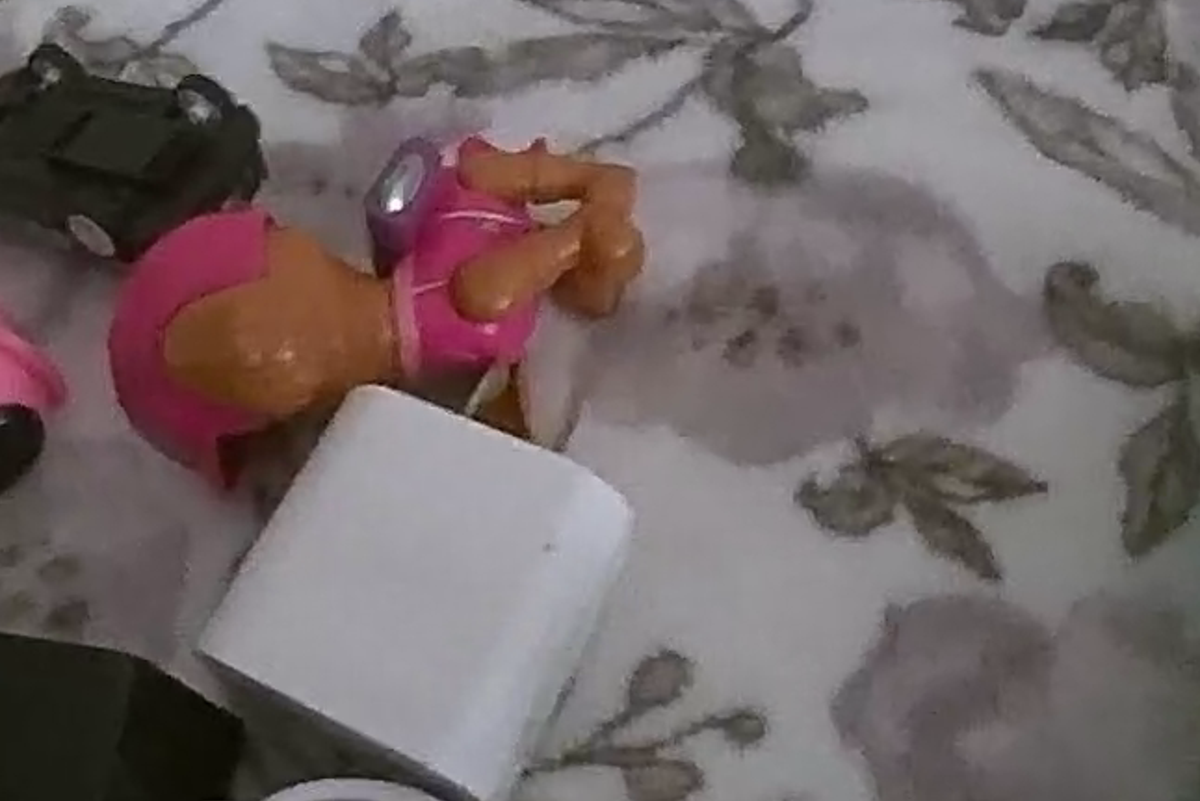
Does nudging the white charger block located at column 417, row 601 toward the right edge of the picture mean closing in on the black toy car sideways? no
In image pixel coordinates, with x growing rightward, does the white charger block located at column 417, row 601 have a larger x value than the black toy car? yes
